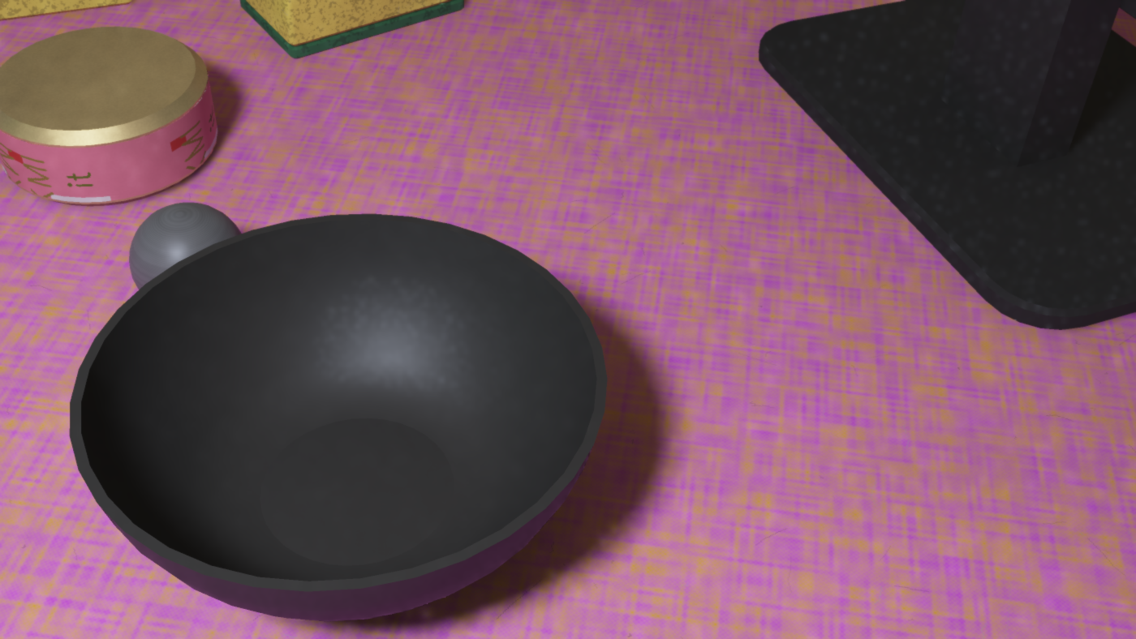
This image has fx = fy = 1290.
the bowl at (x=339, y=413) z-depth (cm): 42
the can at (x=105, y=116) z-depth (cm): 48
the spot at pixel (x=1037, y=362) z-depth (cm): 45
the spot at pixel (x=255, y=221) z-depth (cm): 50
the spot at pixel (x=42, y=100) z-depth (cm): 49
